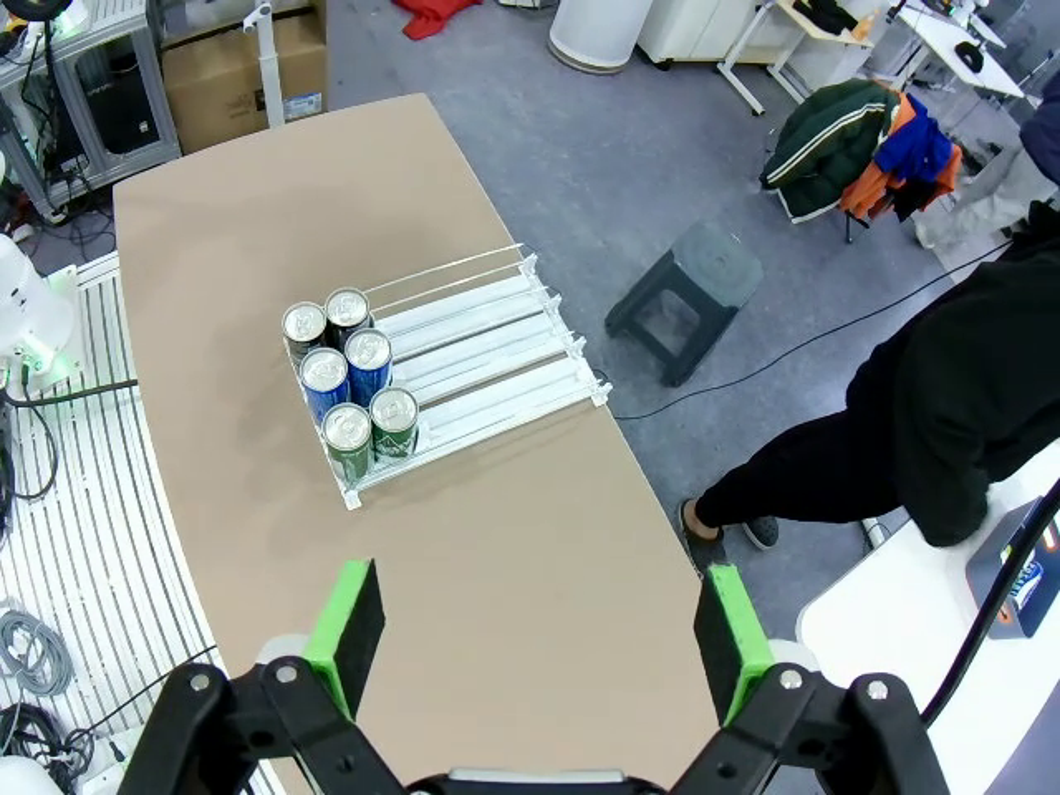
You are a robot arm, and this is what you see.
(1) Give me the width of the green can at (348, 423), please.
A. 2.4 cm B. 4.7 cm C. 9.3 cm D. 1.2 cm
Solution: B
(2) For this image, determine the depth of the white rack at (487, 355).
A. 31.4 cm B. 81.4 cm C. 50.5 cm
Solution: B
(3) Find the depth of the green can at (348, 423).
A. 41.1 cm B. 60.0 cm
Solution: B
